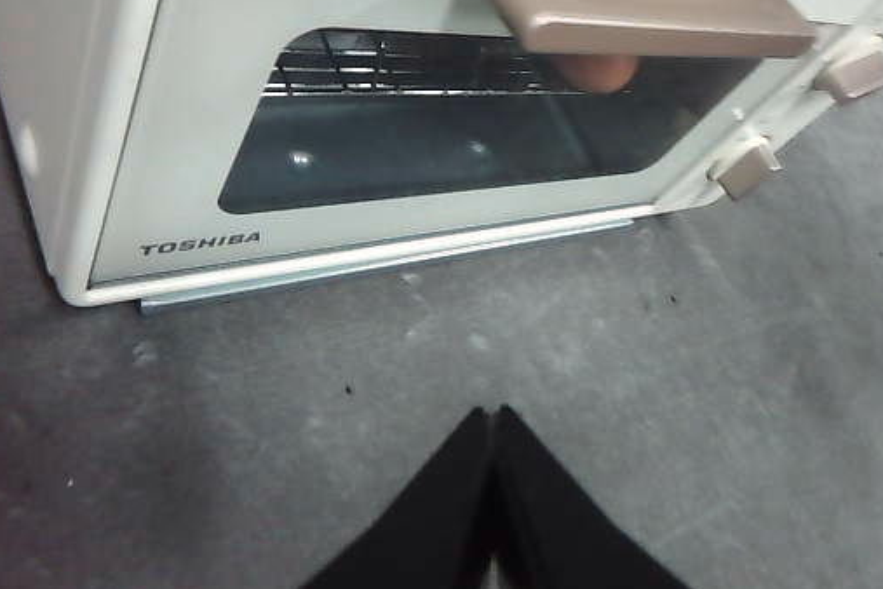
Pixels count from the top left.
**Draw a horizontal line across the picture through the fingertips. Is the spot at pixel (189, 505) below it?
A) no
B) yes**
B) yes

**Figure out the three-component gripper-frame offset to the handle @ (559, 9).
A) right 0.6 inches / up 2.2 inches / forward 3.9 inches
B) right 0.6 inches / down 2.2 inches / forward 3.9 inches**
A) right 0.6 inches / up 2.2 inches / forward 3.9 inches

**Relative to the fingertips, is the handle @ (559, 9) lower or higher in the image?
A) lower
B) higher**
B) higher

